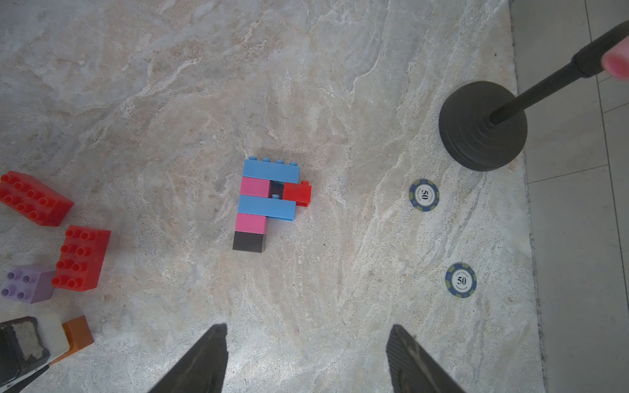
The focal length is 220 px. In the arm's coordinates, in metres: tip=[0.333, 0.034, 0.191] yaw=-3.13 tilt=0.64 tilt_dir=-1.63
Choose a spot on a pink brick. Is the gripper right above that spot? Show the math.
Pink brick: pixel (250, 223)
Spot straight below the gripper: (298, 278)
Gap right in the image ≈ -0.055 m
Gap up in the image ≈ 0.060 m
Image right, in the arm's axes = (cos(yaw), sin(yaw)) = (cos(-3.13), sin(-3.13)) = (-1.000, -0.012)
Image up, in the arm's axes = (-sin(yaw), cos(yaw)) = (0.012, -1.000)
Move = gap right * image right + gap up * image up = -0.055 * (-1.000, -0.012) + 0.060 * (0.012, -1.000) = (0.056, -0.059) m
Goal = tip + move = (0.333, 0.034) + (0.056, -0.059) = (0.389, -0.025) m
Length of the move = sqrt(0.056^2 + (-0.059)^2) = 0.081 m
Lined up (within 0.02 m)? 0.081 >= 0.02, so no
